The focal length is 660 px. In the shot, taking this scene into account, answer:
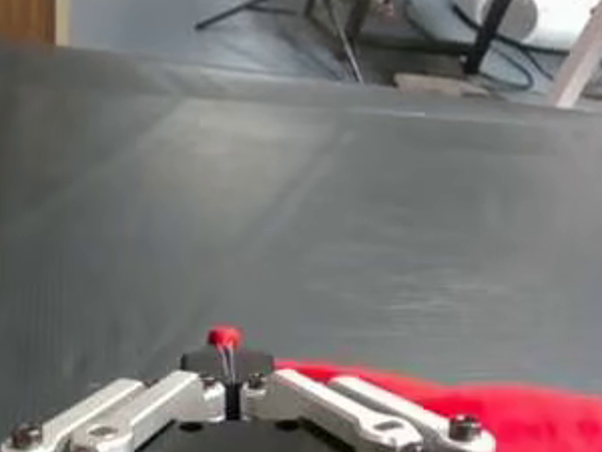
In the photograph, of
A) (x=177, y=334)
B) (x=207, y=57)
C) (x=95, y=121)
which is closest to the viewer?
(x=177, y=334)

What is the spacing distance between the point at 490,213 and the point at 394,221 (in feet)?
0.189

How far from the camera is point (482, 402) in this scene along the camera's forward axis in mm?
260

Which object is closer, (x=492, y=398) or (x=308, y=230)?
(x=492, y=398)

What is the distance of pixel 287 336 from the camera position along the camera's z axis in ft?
0.824

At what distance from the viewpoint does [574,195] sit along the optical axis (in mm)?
384

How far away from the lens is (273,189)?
1.033 ft

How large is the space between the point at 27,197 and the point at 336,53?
213.9cm

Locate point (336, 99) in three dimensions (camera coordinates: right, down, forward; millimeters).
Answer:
(19, -75, 395)

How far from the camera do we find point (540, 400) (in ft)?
0.816

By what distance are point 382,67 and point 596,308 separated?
2.056m

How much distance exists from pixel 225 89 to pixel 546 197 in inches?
7.21

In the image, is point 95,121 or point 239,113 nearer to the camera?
point 95,121

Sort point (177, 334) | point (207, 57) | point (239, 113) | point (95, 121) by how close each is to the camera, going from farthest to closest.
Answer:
point (207, 57), point (239, 113), point (95, 121), point (177, 334)

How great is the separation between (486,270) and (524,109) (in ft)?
0.571

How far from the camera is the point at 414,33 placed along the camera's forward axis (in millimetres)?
2616

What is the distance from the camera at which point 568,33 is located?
8.924 feet

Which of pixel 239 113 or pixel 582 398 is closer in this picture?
pixel 582 398

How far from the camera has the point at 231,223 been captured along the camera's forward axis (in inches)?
11.40

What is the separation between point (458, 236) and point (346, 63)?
2.020m

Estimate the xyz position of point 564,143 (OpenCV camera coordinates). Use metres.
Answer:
(0.157, -0.050, 0.426)

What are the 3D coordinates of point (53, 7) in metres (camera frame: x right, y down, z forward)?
(-0.302, -0.267, 0.763)

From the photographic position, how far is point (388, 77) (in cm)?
224.1
